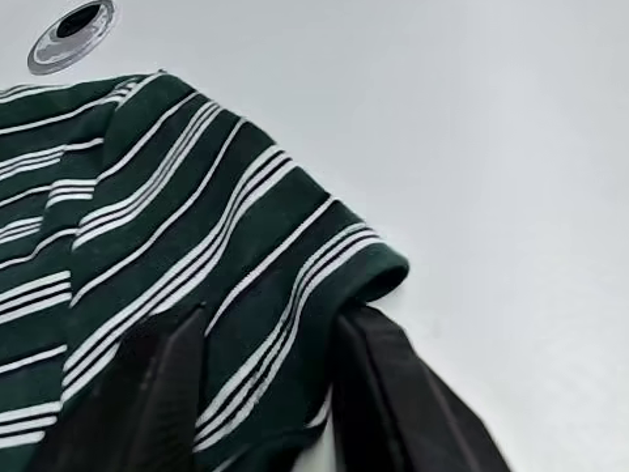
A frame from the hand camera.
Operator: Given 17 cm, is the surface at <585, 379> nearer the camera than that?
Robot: Yep.
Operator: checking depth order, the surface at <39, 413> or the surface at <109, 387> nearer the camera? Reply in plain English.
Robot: For the surface at <39, 413> versus the surface at <109, 387>, closer to the camera is the surface at <109, 387>.
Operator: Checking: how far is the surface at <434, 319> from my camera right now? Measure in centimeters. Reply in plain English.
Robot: The depth of the surface at <434, 319> is 10.0 cm.
